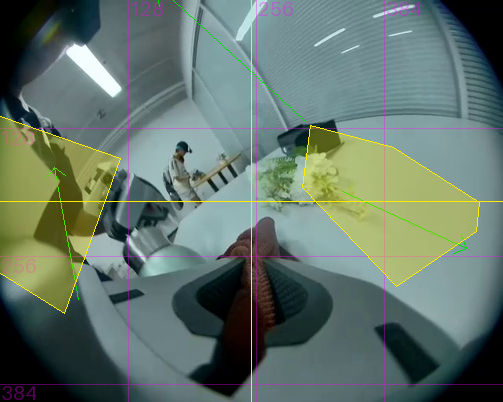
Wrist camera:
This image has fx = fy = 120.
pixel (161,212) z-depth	15.5cm.
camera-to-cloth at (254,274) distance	9.7cm.
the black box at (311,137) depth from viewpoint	29.4cm.
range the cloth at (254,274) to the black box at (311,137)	35.5cm.
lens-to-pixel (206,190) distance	274.5cm.
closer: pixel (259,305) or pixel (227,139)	Pixel (259,305).
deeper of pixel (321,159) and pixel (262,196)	Pixel (262,196).
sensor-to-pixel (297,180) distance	18.7cm.
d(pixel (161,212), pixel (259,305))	17.9cm.
